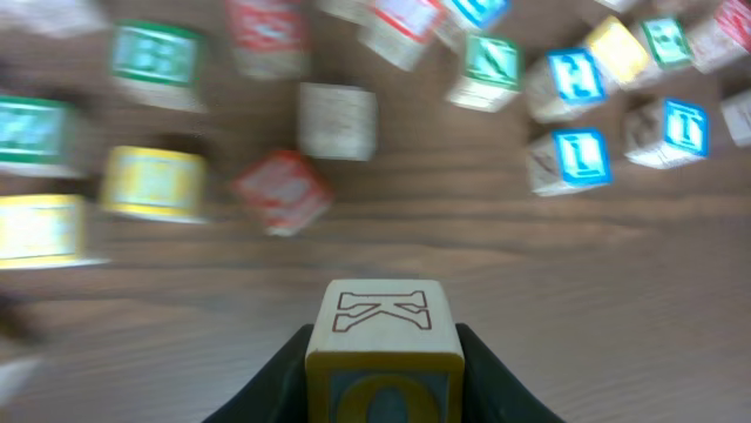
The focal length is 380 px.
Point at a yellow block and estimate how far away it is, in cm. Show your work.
Location: (155, 176)
Opposite edges: (148, 218), (159, 150)
Size in pixels = sqrt((159 - 148)^2 + (218 - 150)^2) = 69 px
Physical size ≈ 3.1 cm
Depth = focal length * physical size / size in pixels = 380 * 3.1 / 69 = 17.1 cm
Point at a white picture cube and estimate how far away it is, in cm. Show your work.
Location: (669, 125)
Opposite edges: (667, 99), (667, 167)
Size in pixels = 167 - 99 = 68 px
Physical size ≈ 4.5 cm
Depth = focal length * physical size / size in pixels = 380 * 4.5 / 68 = 25.1 cm
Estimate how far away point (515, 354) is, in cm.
22.3
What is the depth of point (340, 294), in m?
0.09
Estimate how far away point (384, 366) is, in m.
0.07
